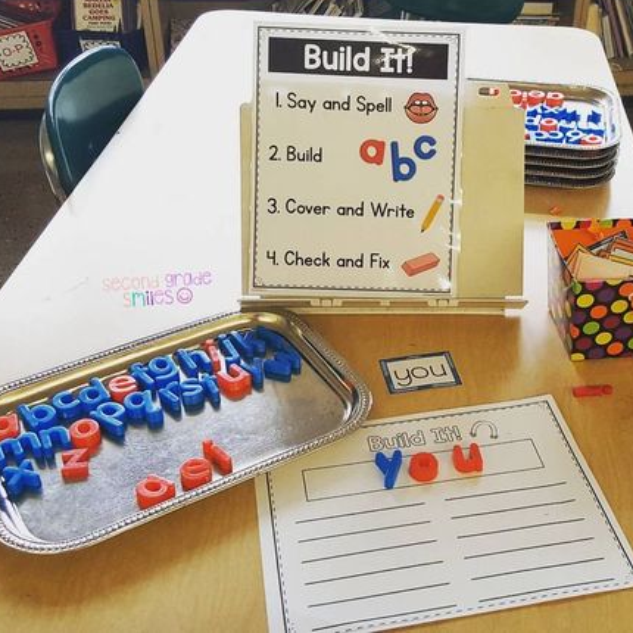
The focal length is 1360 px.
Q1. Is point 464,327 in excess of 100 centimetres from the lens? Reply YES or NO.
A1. YES.

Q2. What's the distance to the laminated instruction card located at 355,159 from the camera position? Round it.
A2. Approximately 145 centimetres.

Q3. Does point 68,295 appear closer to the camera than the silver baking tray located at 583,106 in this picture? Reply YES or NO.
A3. YES.

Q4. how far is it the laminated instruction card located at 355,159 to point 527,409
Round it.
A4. Approximately 32 centimetres.

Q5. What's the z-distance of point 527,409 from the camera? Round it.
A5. Approximately 140 centimetres.

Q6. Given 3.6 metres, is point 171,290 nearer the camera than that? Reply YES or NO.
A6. YES.

